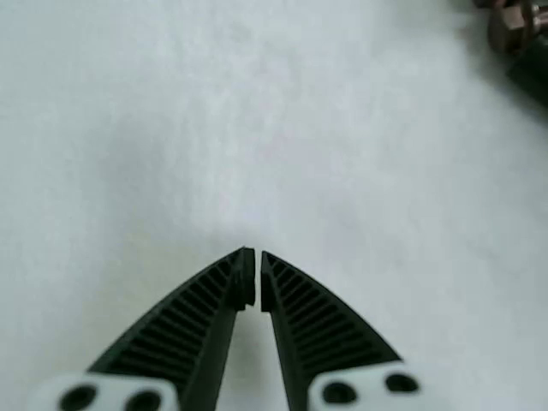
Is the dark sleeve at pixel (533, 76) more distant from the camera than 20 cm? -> no
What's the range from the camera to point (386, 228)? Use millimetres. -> 140 mm
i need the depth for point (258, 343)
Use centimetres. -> 14.4 cm
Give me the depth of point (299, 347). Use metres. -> 0.087 m
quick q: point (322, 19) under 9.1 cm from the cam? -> no
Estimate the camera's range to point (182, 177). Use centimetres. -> 16.7 cm
